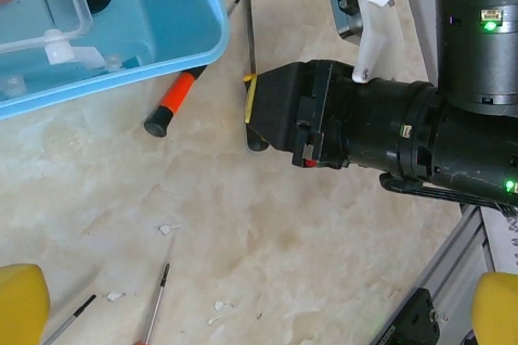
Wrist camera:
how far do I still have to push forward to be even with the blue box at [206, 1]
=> Around 18.1cm
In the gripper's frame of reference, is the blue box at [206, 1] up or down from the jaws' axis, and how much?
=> Up: 3.4cm
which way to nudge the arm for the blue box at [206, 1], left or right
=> Left
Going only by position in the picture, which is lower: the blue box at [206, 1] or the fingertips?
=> The fingertips
